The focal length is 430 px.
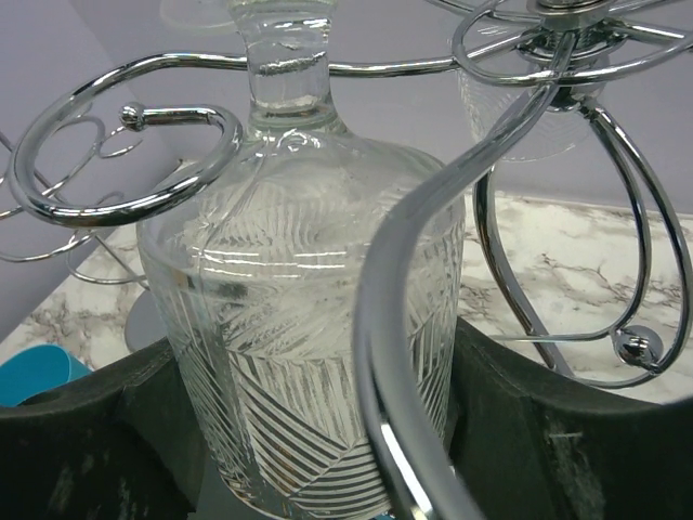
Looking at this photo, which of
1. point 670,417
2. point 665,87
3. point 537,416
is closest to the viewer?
point 670,417

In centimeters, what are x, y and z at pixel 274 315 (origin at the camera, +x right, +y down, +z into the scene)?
(-1.3, 0.9, 7.3)

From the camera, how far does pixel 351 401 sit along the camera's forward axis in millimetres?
81

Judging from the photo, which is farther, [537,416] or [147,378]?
[147,378]

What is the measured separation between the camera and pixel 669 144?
0.40 meters

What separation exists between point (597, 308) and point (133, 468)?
0.41m

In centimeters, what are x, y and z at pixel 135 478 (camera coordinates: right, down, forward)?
(-4.2, 4.3, 8.3)

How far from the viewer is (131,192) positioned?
0.77m

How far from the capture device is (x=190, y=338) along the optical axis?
0.08 metres

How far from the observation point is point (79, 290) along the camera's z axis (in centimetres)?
62.2

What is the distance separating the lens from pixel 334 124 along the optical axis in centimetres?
8.7

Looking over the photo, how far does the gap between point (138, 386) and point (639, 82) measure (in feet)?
1.52

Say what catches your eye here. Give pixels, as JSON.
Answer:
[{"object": "ribbed clear wine glass", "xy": [303, 325]}]

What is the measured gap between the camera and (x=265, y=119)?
84mm

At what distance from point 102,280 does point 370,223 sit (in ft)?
2.16

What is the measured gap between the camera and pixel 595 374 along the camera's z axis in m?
0.36

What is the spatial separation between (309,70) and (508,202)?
0.48 metres

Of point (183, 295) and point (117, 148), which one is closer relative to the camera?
point (183, 295)
